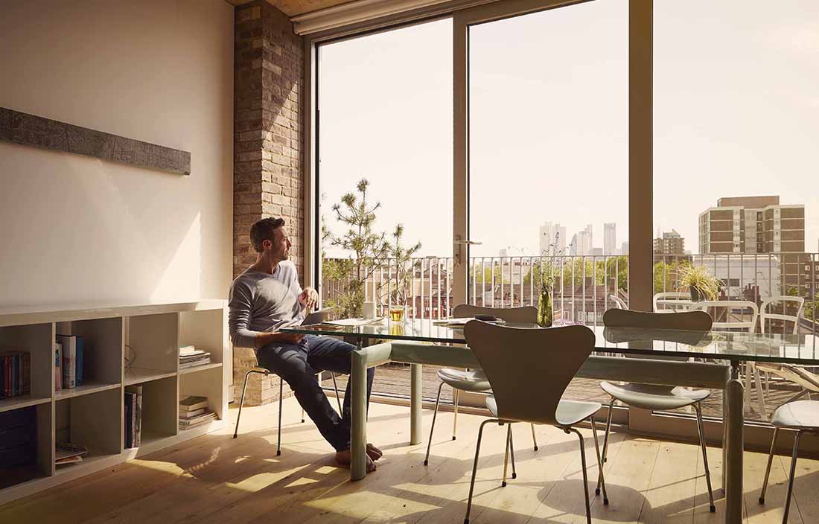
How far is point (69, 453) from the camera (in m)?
2.889
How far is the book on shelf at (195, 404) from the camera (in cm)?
363.7
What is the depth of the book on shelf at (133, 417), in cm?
317.2
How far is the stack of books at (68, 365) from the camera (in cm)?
289.5
